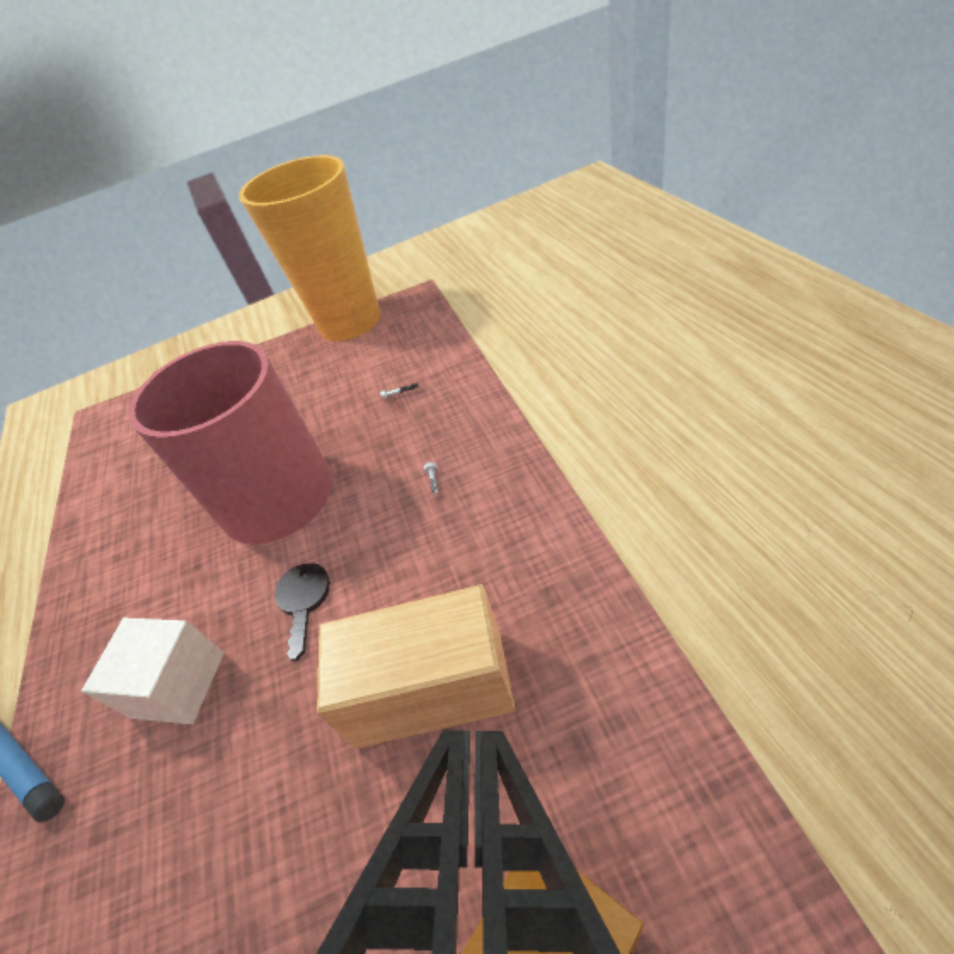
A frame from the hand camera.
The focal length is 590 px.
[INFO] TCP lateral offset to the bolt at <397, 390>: left: 47mm
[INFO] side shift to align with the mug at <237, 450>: left: 104mm
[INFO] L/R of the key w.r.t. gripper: left
